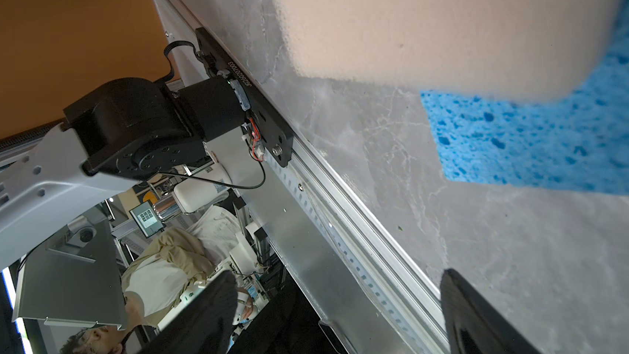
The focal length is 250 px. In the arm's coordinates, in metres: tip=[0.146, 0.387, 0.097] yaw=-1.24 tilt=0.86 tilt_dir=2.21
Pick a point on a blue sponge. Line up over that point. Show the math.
Blue sponge: pixel (613, 140)
Going straight down, the gripper lands at: (444, 168)
Gap right in the image ≈ 0.044 m
Gap up in the image ≈ 0.054 m
Image right, in the arm's axes = (cos(yaw), sin(yaw)) = (cos(-1.24), sin(-1.24)) = (0.325, -0.946)
Image up, in the arm's axes = (-sin(yaw), cos(yaw)) = (0.946, 0.325)
Move = gap right · image right + gap up · image up = 0.044 · (0.325, -0.946) + 0.054 · (0.946, 0.325) = (0.065, -0.024) m
New position = tip + move = (0.146, 0.387) + (0.065, -0.024) = (0.211, 0.363) m
Length of the move = √(0.065² + (-0.024)²) = 0.069 m
Lined up before the move (within 0.02 m)? 0.069 ≥ 0.02, so no
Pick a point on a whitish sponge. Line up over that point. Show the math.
Whitish sponge: pixel (480, 10)
Going straight down, the gripper lands at: (444, 168)
Gap right in the image ≈ 0.007 m
Gap up in the image ≈ 0.084 m
Image right, in the arm's axes = (cos(yaw), sin(yaw)) = (cos(-1.24), sin(-1.24)) = (0.325, -0.946)
Image up, in the arm's axes = (-sin(yaw), cos(yaw)) = (0.946, 0.325)
Move = gap right · image right + gap up · image up = 0.007 · (0.325, -0.946) + 0.084 · (0.946, 0.325) = (0.082, 0.021) m
New position = tip + move = (0.146, 0.387) + (0.082, 0.021) = (0.228, 0.408) m
Length of the move = √(0.082² + 0.021²) = 0.085 m
Lined up before the move (within 0.02 m)? 0.085 ≥ 0.02, so no
